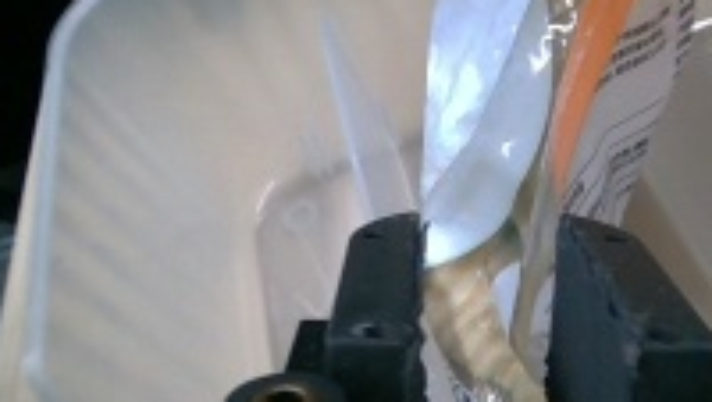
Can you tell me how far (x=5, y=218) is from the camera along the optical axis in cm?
127.4

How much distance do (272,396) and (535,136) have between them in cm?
9.1

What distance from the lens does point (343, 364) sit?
7.4 cm

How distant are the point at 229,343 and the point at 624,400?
17.2cm

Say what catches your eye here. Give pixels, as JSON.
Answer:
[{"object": "clear plastic bin", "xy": [154, 151]}]

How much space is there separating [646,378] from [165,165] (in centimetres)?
18.1

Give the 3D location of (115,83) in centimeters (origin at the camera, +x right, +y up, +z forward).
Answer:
(-6.5, 3.2, 21.6)

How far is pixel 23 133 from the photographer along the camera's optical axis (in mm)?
1116

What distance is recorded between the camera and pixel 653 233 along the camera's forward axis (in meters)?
0.22

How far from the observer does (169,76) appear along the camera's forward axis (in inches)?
9.07

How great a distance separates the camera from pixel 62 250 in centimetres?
17.2

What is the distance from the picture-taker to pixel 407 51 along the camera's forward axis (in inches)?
9.76

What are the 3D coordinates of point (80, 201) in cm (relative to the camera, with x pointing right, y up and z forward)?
(-6.4, 0.0, 18.6)

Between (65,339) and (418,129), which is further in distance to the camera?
(418,129)

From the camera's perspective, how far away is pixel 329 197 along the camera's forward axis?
0.884 ft

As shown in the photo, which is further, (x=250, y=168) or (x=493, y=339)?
(x=250, y=168)

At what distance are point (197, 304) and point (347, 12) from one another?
96mm

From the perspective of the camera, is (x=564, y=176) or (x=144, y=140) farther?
(x=144, y=140)
